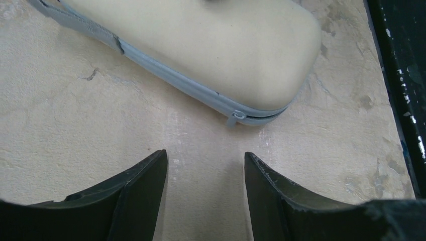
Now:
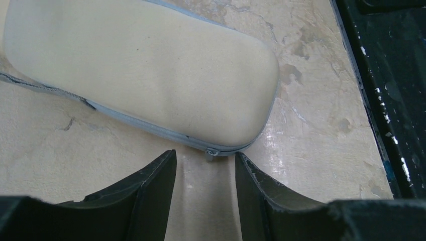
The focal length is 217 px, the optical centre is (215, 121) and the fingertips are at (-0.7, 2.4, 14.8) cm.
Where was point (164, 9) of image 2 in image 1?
out of view
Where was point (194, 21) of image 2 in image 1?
out of view
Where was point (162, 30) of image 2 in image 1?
out of view
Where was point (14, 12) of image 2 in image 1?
out of view
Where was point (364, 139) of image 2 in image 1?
[384, 116]
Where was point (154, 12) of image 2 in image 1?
out of view
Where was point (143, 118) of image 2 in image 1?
[175, 66]
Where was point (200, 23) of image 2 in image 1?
out of view
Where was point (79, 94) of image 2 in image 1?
[112, 29]
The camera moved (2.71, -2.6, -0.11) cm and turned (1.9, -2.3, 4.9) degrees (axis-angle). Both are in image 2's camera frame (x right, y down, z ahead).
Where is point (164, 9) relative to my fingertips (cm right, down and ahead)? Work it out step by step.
In image 1: out of view, so can't triangulate
Estimated depth ≈ 13.2 cm
Right of the camera = (x − centre x) × depth ÷ focal length = (164 − 215) × 13.2 ÷ 217 = -3.1 cm
Down from the camera = (y − centre y) × depth ÷ focal length = (9 − 121) × 13.2 ÷ 217 = -6.8 cm
From the fingertips = (right, down, depth) − fingertips = (-3.1, -6.8, 13.2) − (-0.7, 2.4, 14.8) = (-2.4, -9.2, -1.6) cm
Between the fingers? no
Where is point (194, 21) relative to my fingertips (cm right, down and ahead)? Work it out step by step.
In image 1: out of view, so can't triangulate
Estimated depth ≈ 13.2 cm
Right of the camera = (x − centre x) × depth ÷ focal length = (194 − 215) × 13.2 ÷ 217 = -1.3 cm
Down from the camera = (y − centre y) × depth ÷ focal length = (21 − 121) × 13.2 ÷ 217 = -6.1 cm
From the fingertips = (right, down, depth) − fingertips = (-1.3, -6.1, 13.2) − (-0.7, 2.4, 14.8) = (-0.6, -8.5, -1.6) cm
Between the fingers? no
